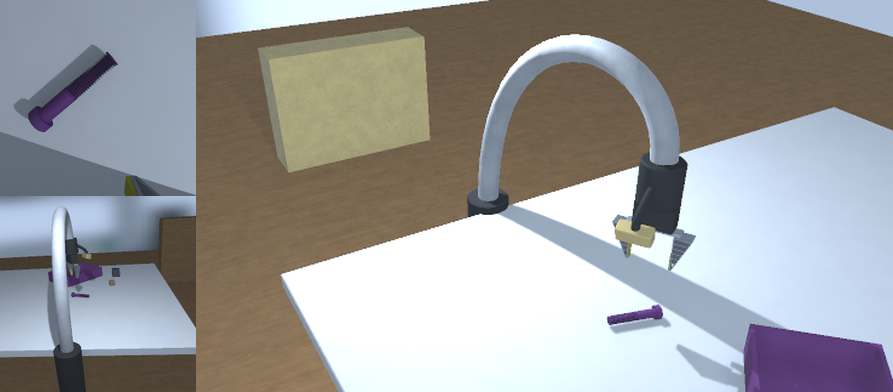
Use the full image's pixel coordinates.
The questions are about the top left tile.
Compute the x-y correction (end-effector frame, no approach) needed to point the gripper at the bolt seen at (69,94). Give it in inches.

For a straight-on approach to the bolt seen at (69,94), shift the end effector 0.2 inches to the right and 0.5 inches up.

How much further along its pointing direction must the tool tip go to reach the level of the bolt seen at (69,94)? Give it in inches.

Measured along the approach axis, the fingertips are short of the bolt seen at (69,94) by 3.8 inches.

